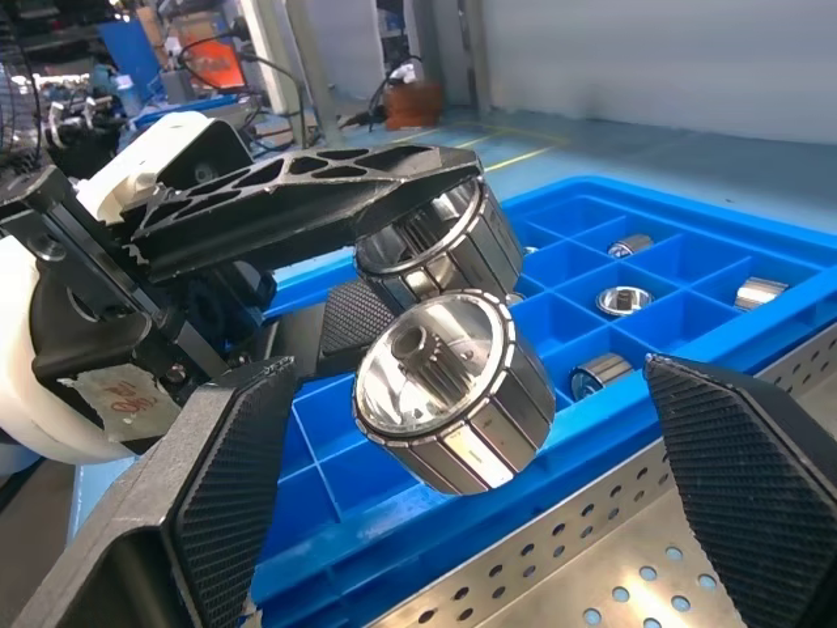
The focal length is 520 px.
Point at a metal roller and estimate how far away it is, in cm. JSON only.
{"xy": [487, 406], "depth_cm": 9.2}
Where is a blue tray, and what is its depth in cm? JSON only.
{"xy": [358, 537], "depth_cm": 18.1}
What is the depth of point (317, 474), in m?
0.241
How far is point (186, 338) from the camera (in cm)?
12.1
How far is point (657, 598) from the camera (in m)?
0.203
